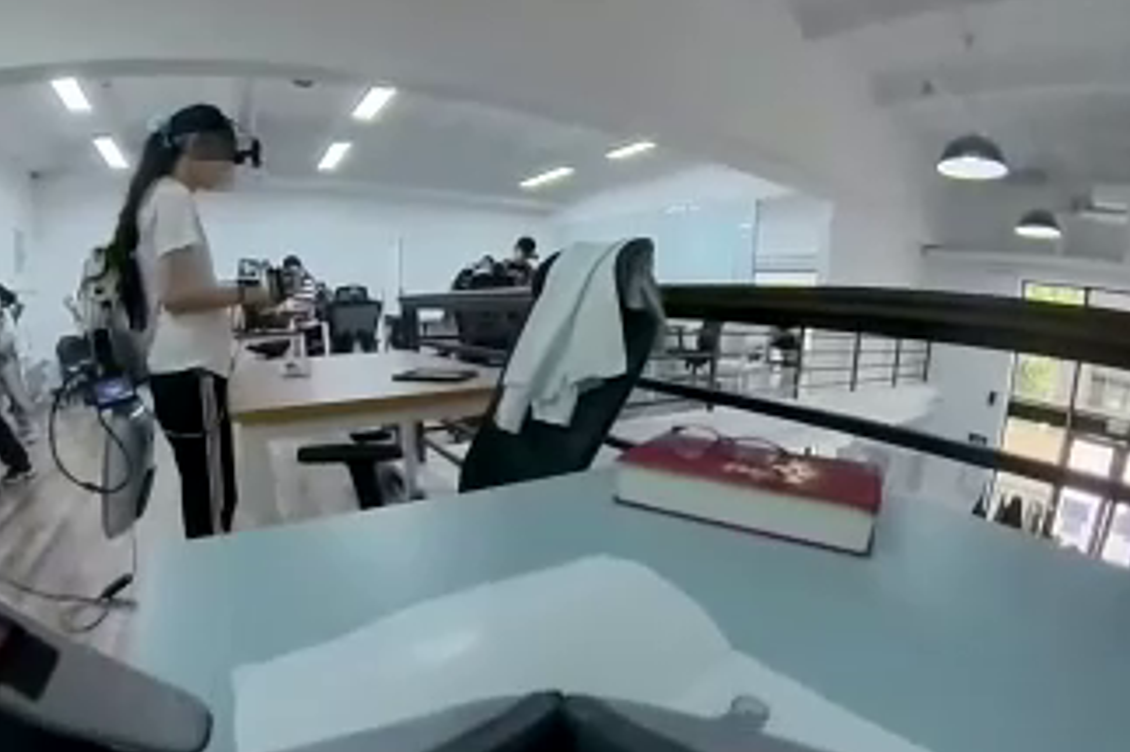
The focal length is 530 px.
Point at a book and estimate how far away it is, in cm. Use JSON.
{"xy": [760, 487], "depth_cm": 50.5}
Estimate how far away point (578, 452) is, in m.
0.95
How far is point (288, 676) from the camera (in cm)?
28.2
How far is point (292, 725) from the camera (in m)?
0.25
